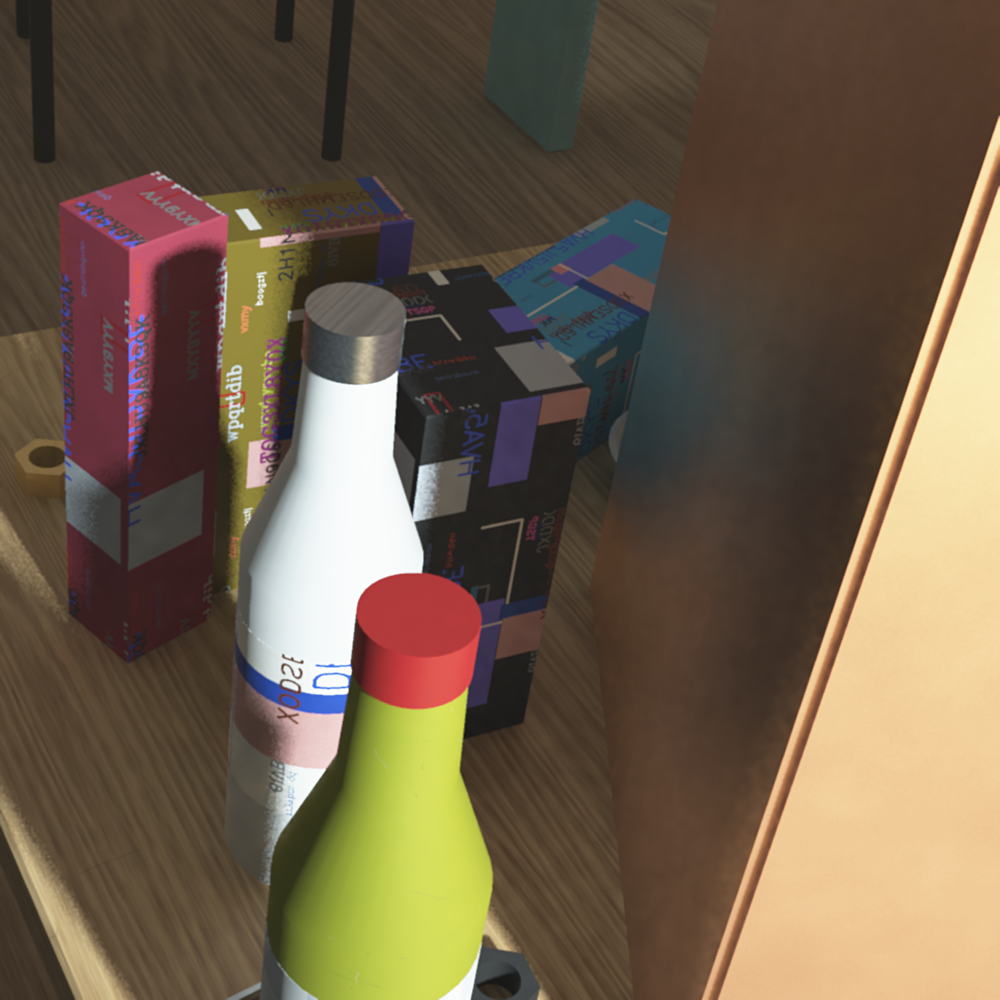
[INFO] further back: the bottle near [388, 818] or the nut near [41, 468]: the nut
[INFO] estimated width of the box near [141, 407]: 5.8 cm
[INFO] the bottle near [388, 818] to the box near [141, 407] dist: 25.5 cm
